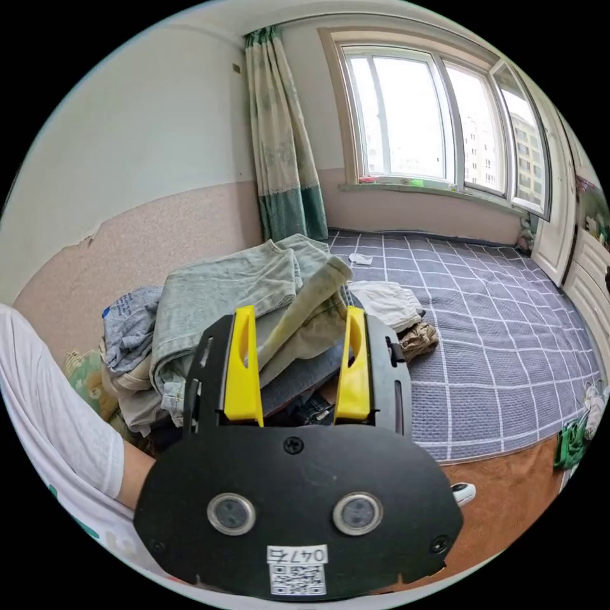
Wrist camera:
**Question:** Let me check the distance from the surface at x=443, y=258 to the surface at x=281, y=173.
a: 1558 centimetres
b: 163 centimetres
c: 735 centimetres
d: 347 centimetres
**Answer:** b: 163 centimetres

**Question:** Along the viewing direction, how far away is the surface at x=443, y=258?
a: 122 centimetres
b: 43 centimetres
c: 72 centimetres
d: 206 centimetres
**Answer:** a: 122 centimetres

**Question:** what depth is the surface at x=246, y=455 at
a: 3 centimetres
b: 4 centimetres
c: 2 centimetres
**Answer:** b: 4 centimetres

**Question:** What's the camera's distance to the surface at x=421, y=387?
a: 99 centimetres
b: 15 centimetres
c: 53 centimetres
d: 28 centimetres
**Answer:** c: 53 centimetres

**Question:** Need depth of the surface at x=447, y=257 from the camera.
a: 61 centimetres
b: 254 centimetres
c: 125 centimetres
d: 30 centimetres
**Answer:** c: 125 centimetres

